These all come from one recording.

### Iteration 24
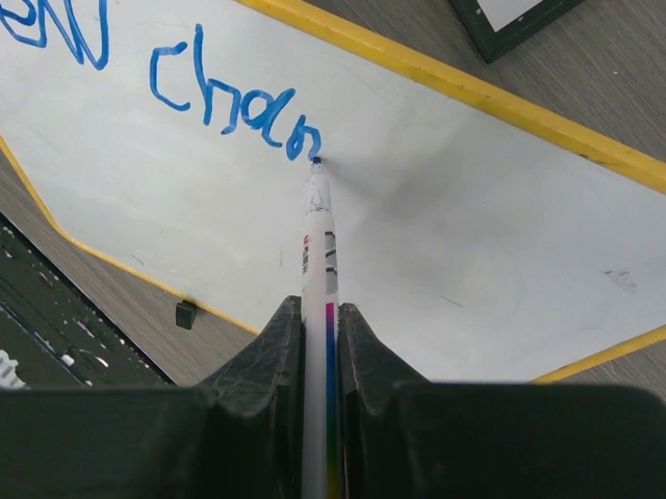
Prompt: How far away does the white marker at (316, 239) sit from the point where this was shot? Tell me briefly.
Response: Depth: 13.6 cm.

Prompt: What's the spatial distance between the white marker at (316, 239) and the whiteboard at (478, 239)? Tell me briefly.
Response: Around 7.0 cm, point to point.

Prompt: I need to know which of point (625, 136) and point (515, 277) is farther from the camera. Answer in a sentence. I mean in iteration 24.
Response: It would be point (625, 136).


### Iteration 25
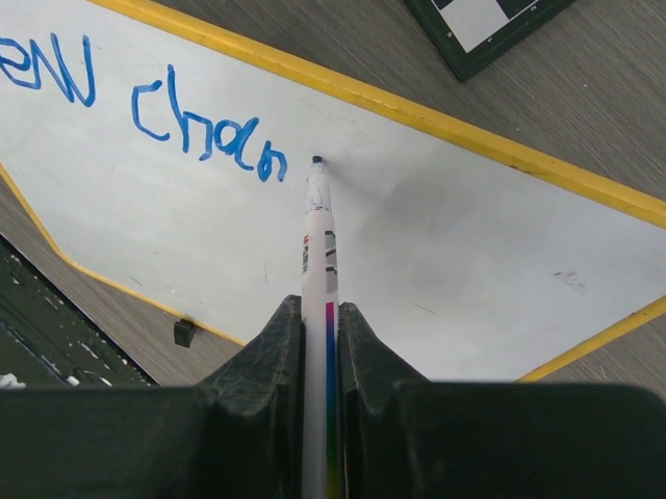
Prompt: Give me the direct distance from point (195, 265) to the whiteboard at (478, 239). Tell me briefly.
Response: Close to 18.3 cm.

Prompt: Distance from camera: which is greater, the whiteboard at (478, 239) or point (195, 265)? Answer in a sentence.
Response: Point (195, 265) is farther.

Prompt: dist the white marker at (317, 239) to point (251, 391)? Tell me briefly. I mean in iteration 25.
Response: Just about 6.7 cm.

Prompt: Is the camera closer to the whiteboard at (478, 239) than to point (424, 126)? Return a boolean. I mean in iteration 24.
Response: false

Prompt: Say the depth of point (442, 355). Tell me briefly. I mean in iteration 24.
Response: 26.0 cm or so.

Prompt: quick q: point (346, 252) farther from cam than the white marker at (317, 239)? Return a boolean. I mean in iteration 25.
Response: true

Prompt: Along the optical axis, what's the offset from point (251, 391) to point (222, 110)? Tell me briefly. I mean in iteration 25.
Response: by 9.4 cm

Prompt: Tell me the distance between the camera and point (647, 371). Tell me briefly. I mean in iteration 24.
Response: Close to 36.5 cm.

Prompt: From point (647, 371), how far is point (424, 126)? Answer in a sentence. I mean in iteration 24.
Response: I'd say 34.8 cm.

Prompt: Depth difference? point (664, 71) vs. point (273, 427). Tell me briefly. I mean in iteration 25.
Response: About 26.9 cm.

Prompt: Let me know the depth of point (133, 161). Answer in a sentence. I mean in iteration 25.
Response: It's roughly 21.9 cm from the lens.

